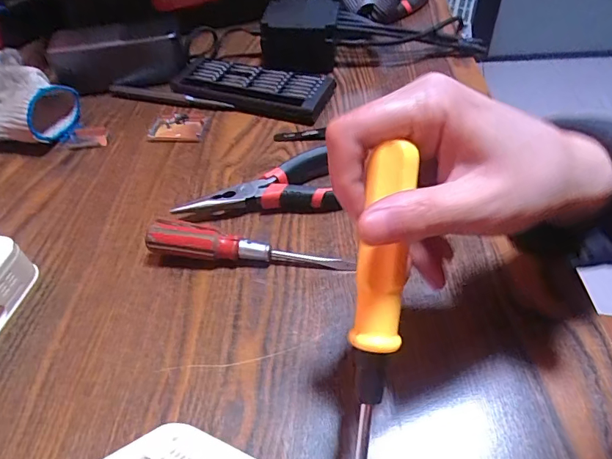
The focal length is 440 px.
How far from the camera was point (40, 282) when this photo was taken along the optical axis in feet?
0.980

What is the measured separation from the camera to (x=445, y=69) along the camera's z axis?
1.535 ft

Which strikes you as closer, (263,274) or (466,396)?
(466,396)

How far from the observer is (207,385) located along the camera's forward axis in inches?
9.73

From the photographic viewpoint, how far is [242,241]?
29.7cm

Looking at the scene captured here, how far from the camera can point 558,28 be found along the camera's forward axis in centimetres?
161.5

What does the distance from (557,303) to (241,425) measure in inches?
7.78

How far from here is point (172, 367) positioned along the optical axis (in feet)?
0.837

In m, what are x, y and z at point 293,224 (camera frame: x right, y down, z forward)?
(-0.009, -0.004, 0.325)

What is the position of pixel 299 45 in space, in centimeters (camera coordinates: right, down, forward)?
(-0.7, -18.7, 44.7)

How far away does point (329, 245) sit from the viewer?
31.2cm

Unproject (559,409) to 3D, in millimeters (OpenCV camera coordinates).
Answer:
(132, 94, 230)

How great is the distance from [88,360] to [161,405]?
0.056 metres

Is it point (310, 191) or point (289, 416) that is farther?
point (310, 191)

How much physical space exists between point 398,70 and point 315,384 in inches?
13.32

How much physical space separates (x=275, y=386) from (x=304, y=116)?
0.249 meters

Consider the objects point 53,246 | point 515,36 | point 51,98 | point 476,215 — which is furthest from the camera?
point 515,36

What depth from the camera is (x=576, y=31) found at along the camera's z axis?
5.431 ft

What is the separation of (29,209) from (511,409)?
1.182 feet

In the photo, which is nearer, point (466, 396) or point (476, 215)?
point (476, 215)

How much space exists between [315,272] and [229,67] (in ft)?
0.855

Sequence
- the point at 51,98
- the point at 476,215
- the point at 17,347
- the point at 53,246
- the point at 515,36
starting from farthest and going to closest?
the point at 515,36
the point at 51,98
the point at 53,246
the point at 17,347
the point at 476,215

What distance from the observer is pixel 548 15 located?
1545 mm
